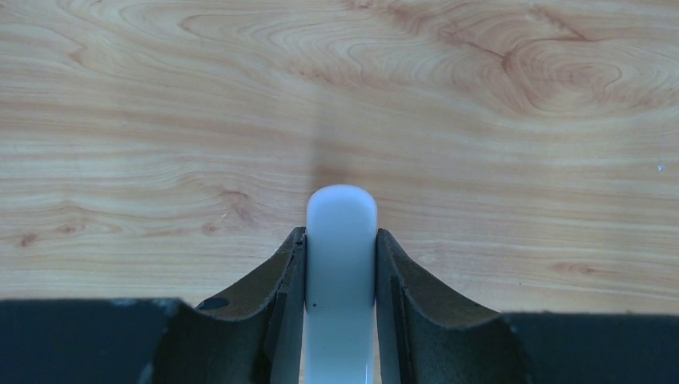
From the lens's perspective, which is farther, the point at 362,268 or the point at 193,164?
the point at 193,164

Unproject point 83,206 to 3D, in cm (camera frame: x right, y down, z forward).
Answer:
(-13.9, 0.6, 18.1)

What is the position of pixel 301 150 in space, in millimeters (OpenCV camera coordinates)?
(-23, -23, 181)

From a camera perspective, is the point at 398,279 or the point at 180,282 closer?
the point at 398,279

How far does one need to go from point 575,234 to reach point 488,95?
0.291 feet

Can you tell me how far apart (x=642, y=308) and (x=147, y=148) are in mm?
280

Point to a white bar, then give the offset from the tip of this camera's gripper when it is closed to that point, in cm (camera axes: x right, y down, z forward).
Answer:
(340,264), offset (0.0, 0.8, -2.1)

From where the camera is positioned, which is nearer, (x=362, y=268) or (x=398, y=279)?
(x=398, y=279)

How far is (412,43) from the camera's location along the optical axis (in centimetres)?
17.9

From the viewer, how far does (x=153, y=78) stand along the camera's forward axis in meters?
0.178

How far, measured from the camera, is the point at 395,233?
0.184 m

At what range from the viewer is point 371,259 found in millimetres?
129

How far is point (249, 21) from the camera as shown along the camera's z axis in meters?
0.177

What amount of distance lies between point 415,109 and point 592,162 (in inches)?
3.90

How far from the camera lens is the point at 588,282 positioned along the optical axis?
0.186 metres

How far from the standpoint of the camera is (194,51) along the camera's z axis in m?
0.178

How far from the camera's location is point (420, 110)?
0.181 metres

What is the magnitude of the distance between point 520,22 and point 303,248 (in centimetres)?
16.3
